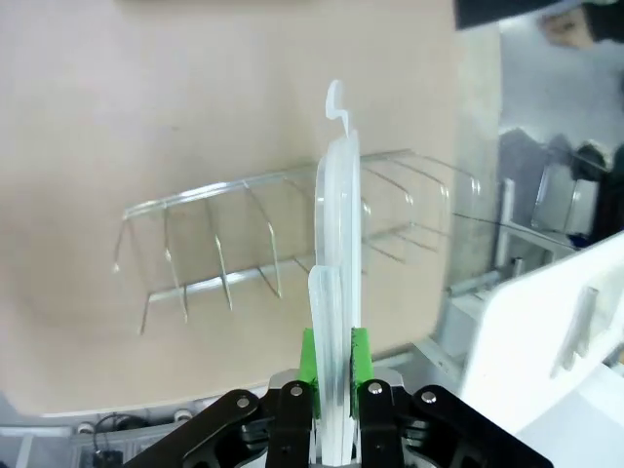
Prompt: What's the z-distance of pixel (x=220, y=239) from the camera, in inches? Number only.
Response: 13.0

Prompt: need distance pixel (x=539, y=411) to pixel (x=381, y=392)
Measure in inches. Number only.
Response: 44.2

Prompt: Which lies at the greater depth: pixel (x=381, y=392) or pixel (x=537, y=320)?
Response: pixel (x=537, y=320)

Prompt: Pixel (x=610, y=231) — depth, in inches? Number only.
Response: 53.4

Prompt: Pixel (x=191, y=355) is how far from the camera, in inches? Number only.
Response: 14.2

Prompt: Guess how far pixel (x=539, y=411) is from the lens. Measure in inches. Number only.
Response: 33.7

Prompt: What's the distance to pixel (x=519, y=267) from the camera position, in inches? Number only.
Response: 74.4

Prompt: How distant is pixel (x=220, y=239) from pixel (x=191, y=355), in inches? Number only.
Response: 5.4

